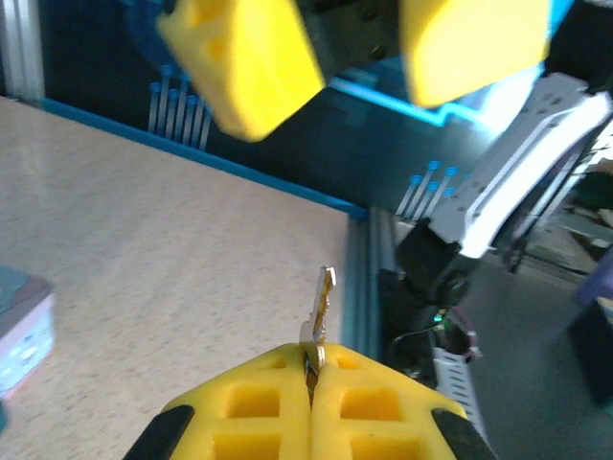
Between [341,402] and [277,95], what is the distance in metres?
0.073

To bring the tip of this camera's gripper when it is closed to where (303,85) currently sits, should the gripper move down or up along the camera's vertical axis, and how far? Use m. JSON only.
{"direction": "up", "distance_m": 0.078}

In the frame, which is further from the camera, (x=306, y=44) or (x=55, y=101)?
(x=55, y=101)

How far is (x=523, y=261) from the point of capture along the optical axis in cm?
78.2

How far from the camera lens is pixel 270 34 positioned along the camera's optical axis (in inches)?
3.73

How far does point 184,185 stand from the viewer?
62.8 cm

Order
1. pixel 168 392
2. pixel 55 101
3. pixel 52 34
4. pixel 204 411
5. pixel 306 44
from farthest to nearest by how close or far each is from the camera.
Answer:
pixel 55 101, pixel 52 34, pixel 168 392, pixel 306 44, pixel 204 411

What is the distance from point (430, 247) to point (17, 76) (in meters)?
0.813

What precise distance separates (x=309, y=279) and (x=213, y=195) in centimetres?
22.9

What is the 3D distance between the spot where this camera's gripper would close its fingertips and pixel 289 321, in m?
0.368

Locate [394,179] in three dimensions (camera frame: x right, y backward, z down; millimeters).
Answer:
(173, -737, -98)

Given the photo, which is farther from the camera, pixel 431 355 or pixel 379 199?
pixel 379 199

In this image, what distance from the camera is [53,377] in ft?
1.048

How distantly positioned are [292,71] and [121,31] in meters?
0.726

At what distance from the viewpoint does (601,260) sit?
27.09 inches

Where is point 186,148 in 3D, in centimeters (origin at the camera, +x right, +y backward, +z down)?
(-24.5, -75.7, -16.6)

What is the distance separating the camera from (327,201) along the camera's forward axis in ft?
2.478

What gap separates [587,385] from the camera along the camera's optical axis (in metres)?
0.517

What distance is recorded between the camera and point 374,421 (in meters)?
0.061

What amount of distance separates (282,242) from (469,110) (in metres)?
0.403

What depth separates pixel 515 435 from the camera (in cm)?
41.4

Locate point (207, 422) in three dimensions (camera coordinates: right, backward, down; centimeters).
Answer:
(-1.6, -6.0, 3.1)

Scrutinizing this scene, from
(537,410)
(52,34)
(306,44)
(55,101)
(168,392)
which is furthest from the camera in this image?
(55,101)

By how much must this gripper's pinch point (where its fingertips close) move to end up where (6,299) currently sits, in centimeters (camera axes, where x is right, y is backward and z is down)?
(-23.2, -19.0, 1.9)

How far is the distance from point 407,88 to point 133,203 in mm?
490

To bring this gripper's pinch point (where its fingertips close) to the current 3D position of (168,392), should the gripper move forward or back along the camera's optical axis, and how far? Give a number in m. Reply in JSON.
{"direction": "forward", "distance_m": 0.245}
